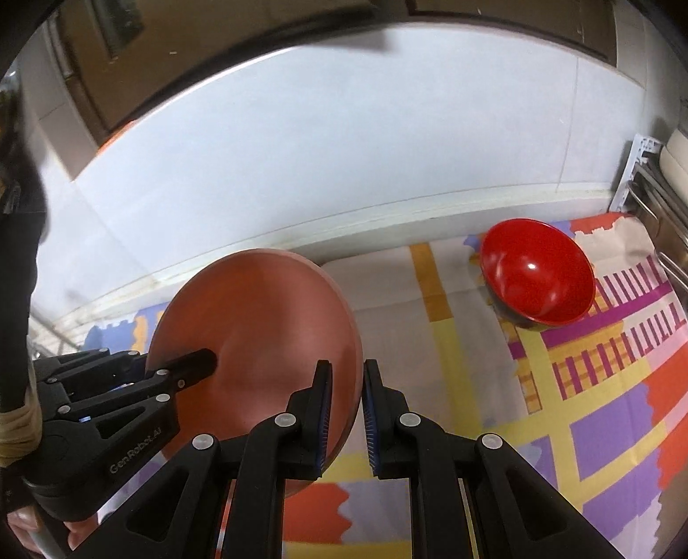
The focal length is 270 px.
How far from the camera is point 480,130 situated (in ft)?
0.720

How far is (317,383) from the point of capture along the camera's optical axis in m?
0.099

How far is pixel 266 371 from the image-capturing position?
6.03 inches

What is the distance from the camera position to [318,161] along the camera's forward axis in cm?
24.2

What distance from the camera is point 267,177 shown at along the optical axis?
248 mm

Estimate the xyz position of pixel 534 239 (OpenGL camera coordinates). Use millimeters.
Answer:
(195, 44, -229)

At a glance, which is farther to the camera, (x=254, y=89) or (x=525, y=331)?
(x=525, y=331)

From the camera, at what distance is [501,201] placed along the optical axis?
27.9cm

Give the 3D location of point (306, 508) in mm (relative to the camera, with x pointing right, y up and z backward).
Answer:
(-32, -195, -169)

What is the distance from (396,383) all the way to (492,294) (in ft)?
0.381

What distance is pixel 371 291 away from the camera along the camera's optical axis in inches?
11.34

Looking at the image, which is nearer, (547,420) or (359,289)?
(547,420)

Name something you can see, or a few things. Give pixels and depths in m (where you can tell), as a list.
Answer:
- pink bowl (253,335): 0.160 m
- colourful mat (607,388)
- red bowl (538,277): 0.232 m

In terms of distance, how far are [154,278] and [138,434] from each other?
13.41 inches

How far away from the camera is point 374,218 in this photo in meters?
0.297

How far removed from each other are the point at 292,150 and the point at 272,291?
0.483ft

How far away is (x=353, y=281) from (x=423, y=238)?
0.097 meters

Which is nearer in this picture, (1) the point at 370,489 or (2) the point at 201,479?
(2) the point at 201,479
